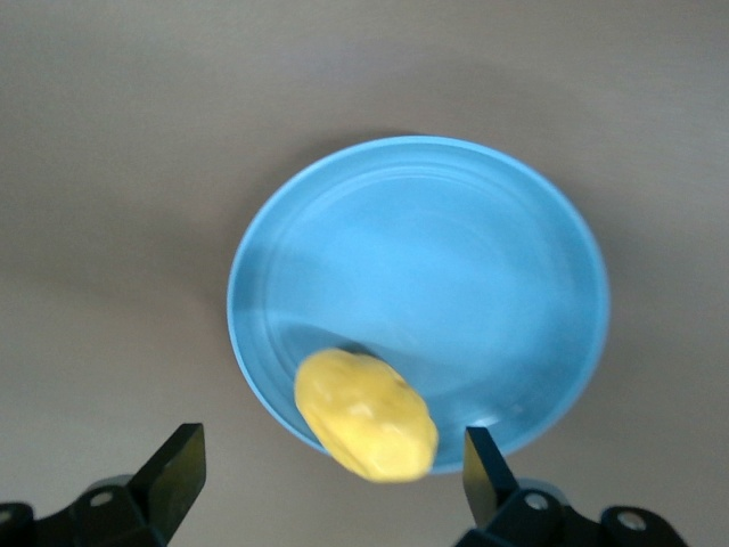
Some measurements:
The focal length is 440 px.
> Of the surface at [287, 419] and the surface at [678, 52], which one is farther from the camera?
A: the surface at [287, 419]
B: the surface at [678, 52]
A
> Of the surface at [690, 360] and the surface at [452, 67], which one is farther from the camera?
A: the surface at [452, 67]
B: the surface at [690, 360]
B
> Give me the depth of the surface at [145, 426].
A: 137.9 centimetres
B: 64.8 centimetres
C: 293.6 centimetres
D: 30.4 centimetres
D
> Along the viewing direction, how far away is the surface at [455, 399]?
A: 14.6 centimetres
B: 87.7 centimetres
C: 48.2 centimetres
D: 26.5 centimetres
D
> Along the viewing direction, how far away is the surface at [70, 319]?
A: 27.8 centimetres
B: 2.7 centimetres
C: 5.9 centimetres
D: 12.8 centimetres
A
> Could you tell me how far apart the surface at [70, 319] and the surface at [690, 360] really are?
A: 38.2 centimetres
B: 25.8 centimetres
A
